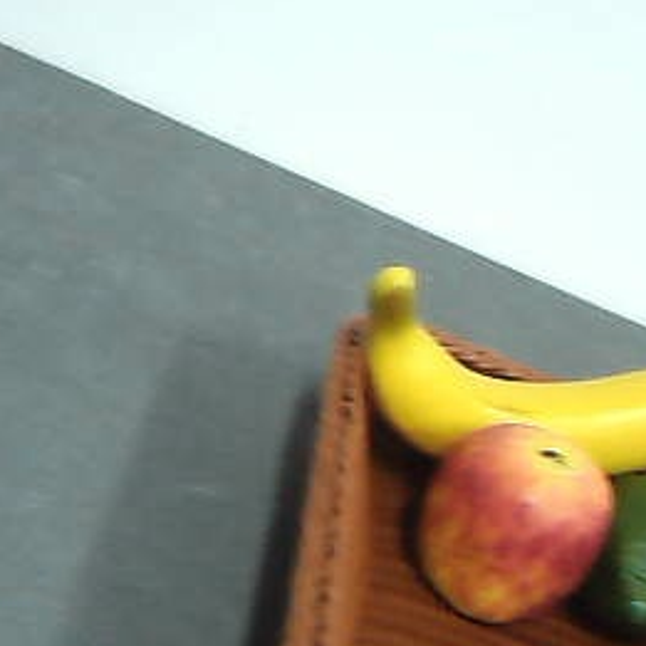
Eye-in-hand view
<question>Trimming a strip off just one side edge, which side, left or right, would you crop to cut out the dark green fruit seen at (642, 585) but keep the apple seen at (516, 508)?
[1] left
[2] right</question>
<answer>[2] right</answer>
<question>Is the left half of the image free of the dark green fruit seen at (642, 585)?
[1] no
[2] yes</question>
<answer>[2] yes</answer>
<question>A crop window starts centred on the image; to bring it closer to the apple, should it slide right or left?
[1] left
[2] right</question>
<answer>[2] right</answer>
